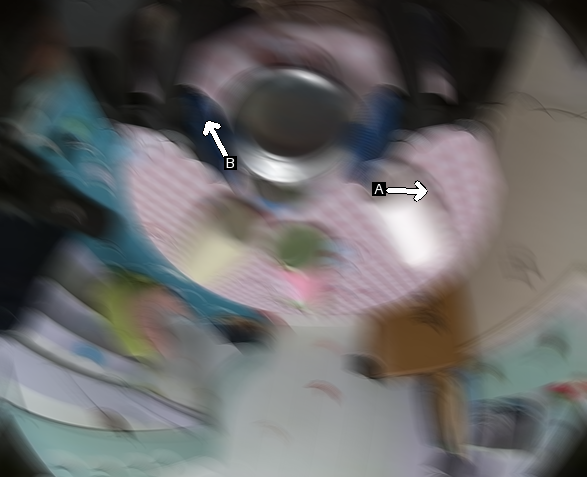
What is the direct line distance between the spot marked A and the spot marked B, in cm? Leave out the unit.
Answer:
18.0
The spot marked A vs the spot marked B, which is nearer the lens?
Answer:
spot marked B
